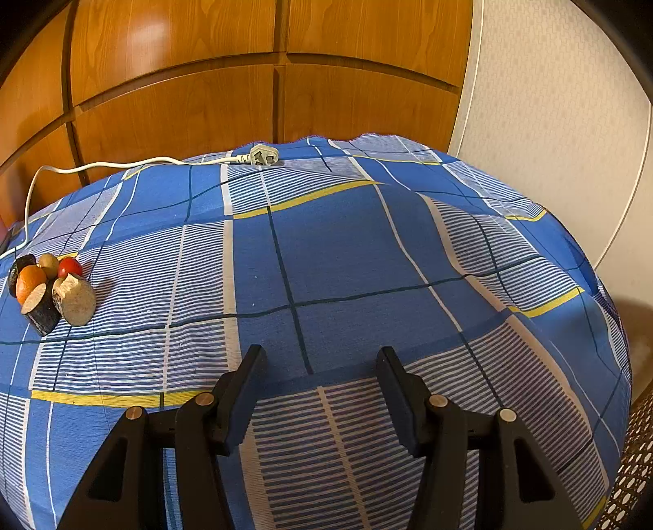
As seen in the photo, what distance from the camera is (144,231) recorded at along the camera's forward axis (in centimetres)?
19.0

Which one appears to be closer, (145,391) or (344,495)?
(344,495)

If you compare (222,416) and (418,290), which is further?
(418,290)

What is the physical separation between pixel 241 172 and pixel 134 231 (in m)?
0.122

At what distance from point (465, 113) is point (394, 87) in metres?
0.188

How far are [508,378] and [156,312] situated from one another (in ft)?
0.721

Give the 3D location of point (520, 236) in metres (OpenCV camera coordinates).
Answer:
(0.251, -0.059, 0.238)

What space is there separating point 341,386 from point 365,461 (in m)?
0.039

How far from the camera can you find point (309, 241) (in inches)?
7.32

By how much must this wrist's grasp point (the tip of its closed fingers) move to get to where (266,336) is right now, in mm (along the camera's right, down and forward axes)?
(-30, -9, 0)

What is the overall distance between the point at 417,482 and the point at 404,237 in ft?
0.566

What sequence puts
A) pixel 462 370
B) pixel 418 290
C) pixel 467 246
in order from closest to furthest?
1. pixel 462 370
2. pixel 418 290
3. pixel 467 246

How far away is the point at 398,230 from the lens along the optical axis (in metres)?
0.196

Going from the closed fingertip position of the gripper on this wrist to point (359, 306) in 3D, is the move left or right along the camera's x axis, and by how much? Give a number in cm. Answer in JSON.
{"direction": "right", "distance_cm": 2.2}

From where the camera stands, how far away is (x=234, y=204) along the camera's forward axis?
0.218 m

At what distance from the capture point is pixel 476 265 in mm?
182

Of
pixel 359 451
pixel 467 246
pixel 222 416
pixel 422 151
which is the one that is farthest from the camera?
pixel 422 151

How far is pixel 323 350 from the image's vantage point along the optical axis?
126mm

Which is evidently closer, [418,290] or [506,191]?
[418,290]

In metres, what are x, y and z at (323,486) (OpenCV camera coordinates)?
(0.001, 0.081, 0.076)

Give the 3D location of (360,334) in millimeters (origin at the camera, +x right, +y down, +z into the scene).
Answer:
(22, 28, 134)

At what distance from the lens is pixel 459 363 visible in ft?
0.401

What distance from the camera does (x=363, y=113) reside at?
38.1 cm

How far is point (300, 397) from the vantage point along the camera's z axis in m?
0.107

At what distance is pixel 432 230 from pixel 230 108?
35.6cm

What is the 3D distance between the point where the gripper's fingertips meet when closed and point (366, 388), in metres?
0.030

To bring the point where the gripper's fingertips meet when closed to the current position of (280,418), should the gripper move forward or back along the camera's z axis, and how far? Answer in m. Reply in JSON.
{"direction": "back", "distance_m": 0.030}
